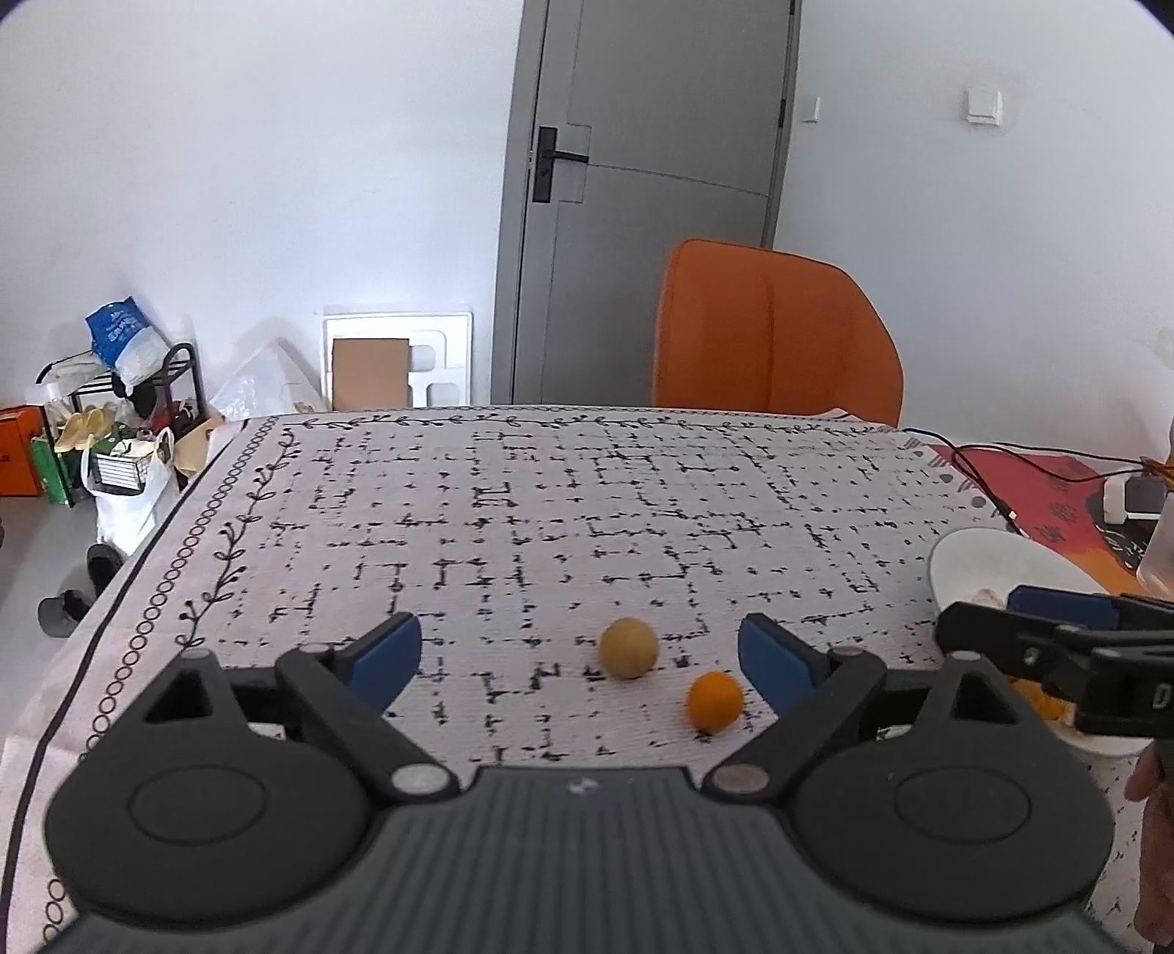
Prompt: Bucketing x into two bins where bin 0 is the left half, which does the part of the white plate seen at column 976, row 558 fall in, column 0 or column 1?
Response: column 1

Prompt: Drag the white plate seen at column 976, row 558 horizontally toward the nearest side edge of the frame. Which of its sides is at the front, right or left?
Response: right

